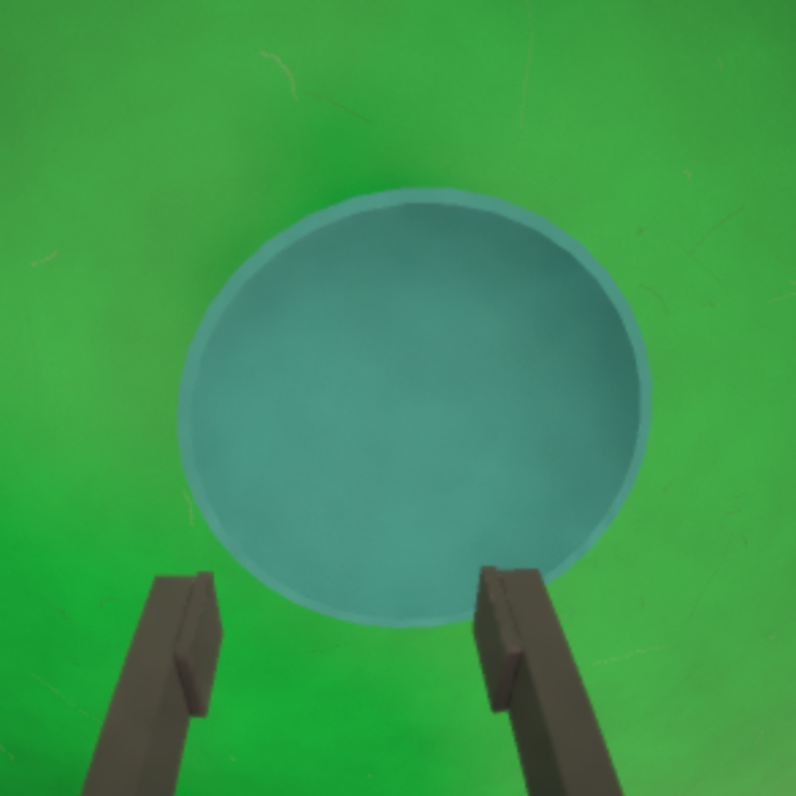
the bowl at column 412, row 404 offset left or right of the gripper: 1.7 cm right
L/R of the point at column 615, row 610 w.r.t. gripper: right
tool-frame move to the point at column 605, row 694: 10.0 cm right, then 11.6 cm down, then 7.3 cm forward
